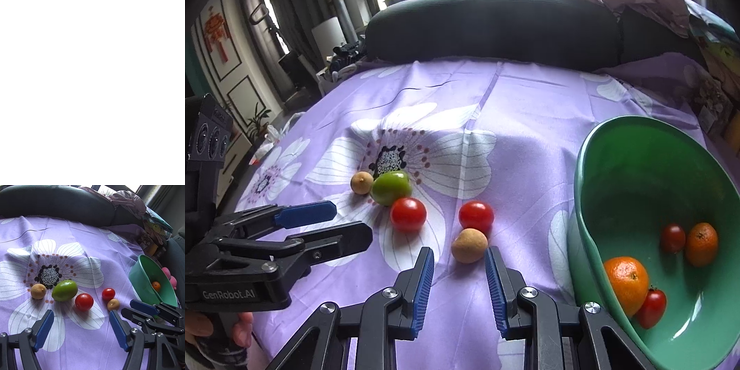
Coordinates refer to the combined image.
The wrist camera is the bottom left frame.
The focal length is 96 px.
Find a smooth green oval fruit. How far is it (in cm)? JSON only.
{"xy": [65, 291], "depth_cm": 15.0}
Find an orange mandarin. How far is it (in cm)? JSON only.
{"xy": [156, 286], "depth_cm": 26.9}
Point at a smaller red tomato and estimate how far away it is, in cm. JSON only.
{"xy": [108, 294], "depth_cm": 18.6}
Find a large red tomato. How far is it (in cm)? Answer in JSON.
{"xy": [84, 302], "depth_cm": 15.5}
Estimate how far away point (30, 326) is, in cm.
11.5
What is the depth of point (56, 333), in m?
0.127
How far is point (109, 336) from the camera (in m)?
0.151
